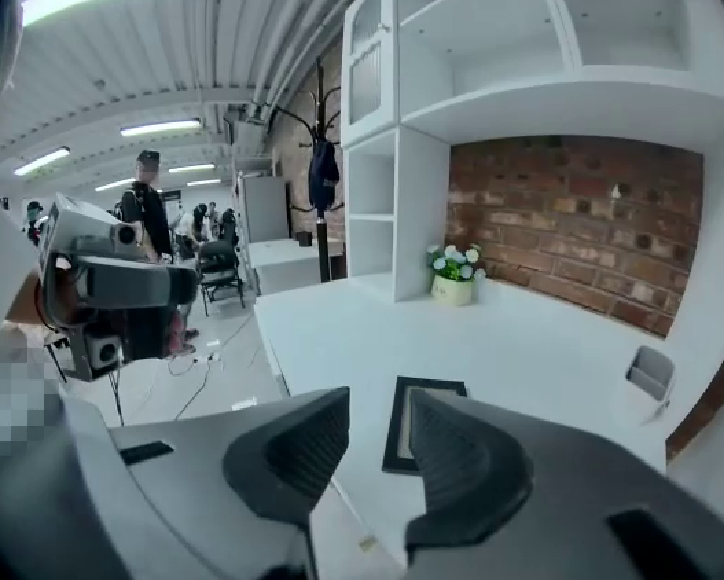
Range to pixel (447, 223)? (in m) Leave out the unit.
0.739
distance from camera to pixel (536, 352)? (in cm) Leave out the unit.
36.0
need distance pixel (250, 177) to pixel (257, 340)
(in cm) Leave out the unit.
186.1
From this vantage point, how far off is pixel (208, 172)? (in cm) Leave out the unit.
412.3
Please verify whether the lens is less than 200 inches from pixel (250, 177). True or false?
True
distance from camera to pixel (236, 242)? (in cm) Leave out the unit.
285.2
